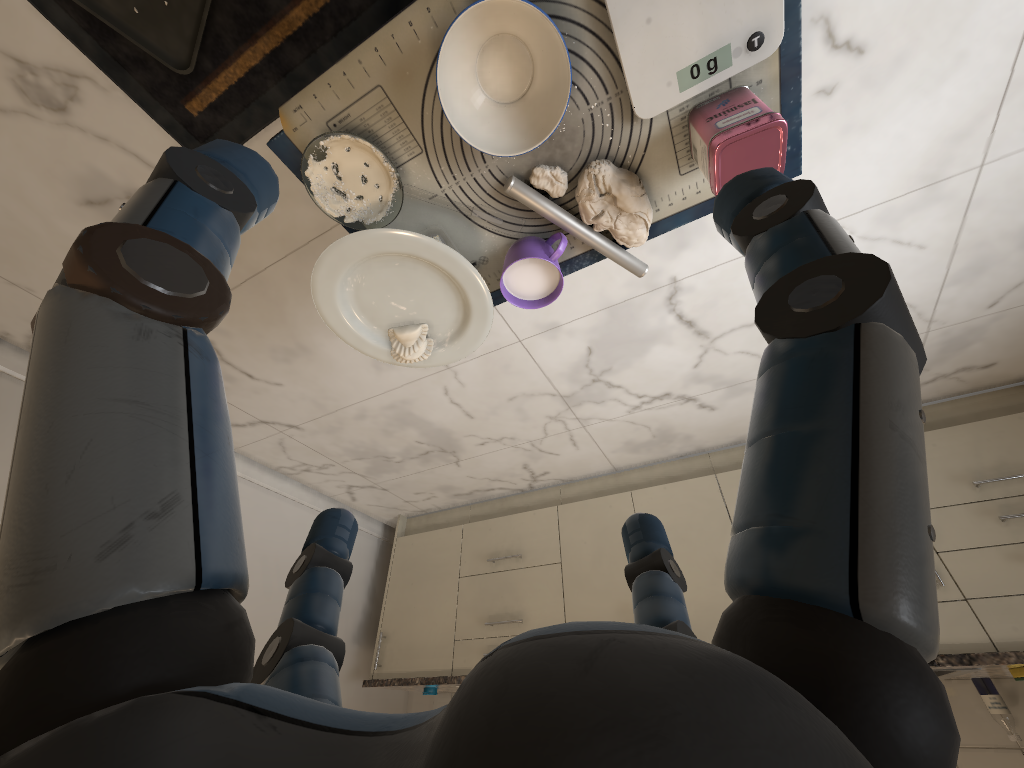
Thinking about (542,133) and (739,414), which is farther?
(739,414)

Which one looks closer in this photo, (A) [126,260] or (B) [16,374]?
(A) [126,260]

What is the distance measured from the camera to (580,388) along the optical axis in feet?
5.47

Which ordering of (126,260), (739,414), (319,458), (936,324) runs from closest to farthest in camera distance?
1. (126,260)
2. (936,324)
3. (739,414)
4. (319,458)

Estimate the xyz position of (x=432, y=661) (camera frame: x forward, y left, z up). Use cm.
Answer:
(204.4, 39.2, -136.7)

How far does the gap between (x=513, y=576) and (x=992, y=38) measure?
2287mm

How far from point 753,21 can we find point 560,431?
1.59m

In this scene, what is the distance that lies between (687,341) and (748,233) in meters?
1.47

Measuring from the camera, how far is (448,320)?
28.60 inches

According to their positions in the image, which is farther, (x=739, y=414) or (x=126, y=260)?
(x=739, y=414)

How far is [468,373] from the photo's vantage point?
1.60 meters

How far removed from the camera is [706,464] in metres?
2.02

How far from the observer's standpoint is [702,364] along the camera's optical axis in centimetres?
155.4

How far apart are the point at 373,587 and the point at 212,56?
8.626 feet

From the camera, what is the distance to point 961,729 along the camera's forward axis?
154.8cm

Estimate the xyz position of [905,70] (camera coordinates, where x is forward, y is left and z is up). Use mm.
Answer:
(850, -807, 643)

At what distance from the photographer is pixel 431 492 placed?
7.985 ft

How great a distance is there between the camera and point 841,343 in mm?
66

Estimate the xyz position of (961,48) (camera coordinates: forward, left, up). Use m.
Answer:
(0.822, -0.891, 0.665)

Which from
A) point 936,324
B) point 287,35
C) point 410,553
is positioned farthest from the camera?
point 410,553

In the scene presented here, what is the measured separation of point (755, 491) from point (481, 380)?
1.58m

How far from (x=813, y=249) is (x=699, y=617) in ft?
6.38

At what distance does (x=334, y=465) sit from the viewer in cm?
217.6
